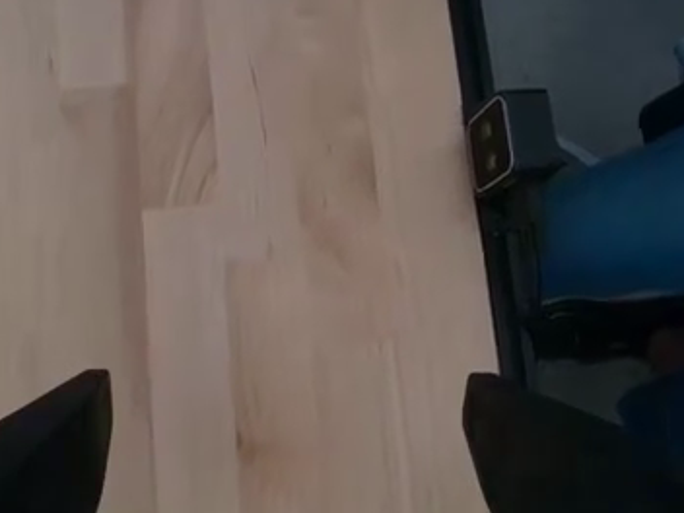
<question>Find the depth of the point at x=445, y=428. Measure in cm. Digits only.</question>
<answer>36.0</answer>
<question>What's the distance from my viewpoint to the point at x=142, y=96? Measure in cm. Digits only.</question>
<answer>37.5</answer>
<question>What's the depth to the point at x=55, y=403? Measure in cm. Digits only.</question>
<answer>8.2</answer>
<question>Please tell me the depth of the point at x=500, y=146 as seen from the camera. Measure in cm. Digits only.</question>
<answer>35.3</answer>
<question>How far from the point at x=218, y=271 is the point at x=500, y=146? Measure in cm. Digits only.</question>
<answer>16.7</answer>
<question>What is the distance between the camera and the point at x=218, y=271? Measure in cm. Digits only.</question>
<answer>35.9</answer>
